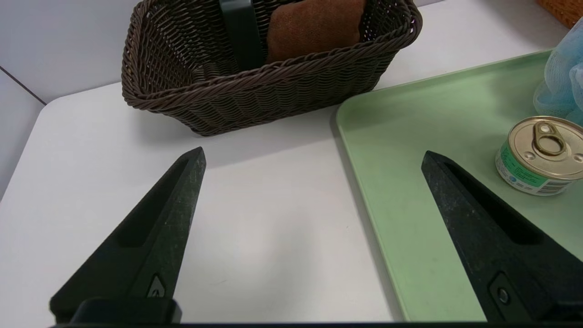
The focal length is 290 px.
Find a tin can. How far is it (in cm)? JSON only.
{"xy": [540, 155], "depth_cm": 24.7}
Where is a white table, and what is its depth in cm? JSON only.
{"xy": [254, 228], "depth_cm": 29.2}
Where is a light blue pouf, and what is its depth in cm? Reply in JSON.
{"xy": [563, 86], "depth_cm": 26.8}
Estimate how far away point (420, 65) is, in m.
0.38
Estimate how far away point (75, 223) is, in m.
0.33
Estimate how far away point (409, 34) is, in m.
0.27
